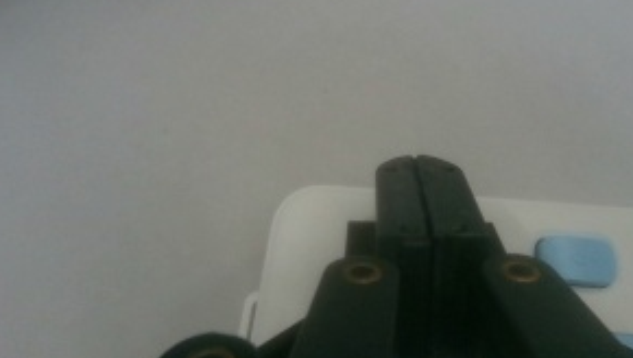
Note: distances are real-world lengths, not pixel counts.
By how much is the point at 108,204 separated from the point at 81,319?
1.40 inches

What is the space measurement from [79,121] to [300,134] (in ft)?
0.25

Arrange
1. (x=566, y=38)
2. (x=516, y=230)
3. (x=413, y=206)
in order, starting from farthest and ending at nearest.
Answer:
1. (x=566, y=38)
2. (x=516, y=230)
3. (x=413, y=206)

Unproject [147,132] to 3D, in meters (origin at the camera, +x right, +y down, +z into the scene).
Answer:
(-0.057, -0.016, 0.170)

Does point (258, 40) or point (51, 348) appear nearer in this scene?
point (51, 348)

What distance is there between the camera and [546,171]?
150mm

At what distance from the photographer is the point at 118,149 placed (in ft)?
0.55

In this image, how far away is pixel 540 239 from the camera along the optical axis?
0.11 meters

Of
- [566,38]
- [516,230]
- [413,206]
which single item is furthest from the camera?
[566,38]

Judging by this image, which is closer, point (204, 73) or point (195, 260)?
point (195, 260)

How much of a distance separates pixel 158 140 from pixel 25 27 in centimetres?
7.8

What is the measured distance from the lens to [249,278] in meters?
0.15

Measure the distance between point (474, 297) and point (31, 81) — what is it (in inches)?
6.96

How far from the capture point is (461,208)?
8.5cm

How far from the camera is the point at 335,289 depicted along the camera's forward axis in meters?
0.07

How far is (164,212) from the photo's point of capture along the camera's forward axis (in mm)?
158

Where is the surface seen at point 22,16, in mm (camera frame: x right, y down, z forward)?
(-114, -64, 197)

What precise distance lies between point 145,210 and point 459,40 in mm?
126

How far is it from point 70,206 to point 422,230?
0.413 feet

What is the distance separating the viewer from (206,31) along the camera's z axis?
186 millimetres

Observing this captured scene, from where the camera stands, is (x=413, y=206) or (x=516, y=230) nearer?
(x=413, y=206)

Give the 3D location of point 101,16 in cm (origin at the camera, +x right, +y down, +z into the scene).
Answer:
(-8.3, -6.4, 19.3)

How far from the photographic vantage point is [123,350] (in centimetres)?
14.2
